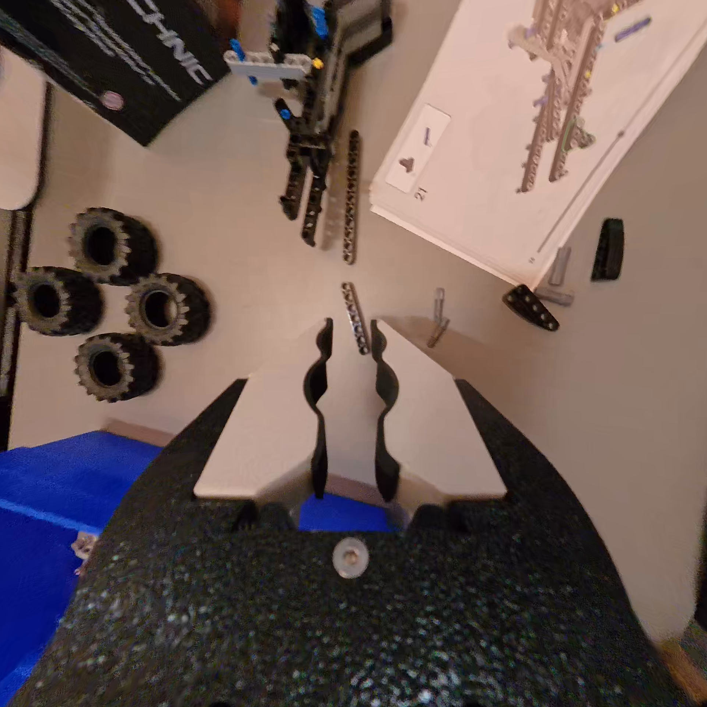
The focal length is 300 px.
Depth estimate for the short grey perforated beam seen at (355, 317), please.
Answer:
Roughly 0.220 metres.
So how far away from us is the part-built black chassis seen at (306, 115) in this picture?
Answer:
Roughly 0.159 metres.
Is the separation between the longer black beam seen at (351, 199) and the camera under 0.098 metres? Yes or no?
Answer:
No.
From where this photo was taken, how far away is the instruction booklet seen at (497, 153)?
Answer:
Roughly 0.195 metres.
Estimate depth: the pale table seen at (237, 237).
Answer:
Roughly 0.228 metres.
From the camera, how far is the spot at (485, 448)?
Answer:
Roughly 0.074 metres.
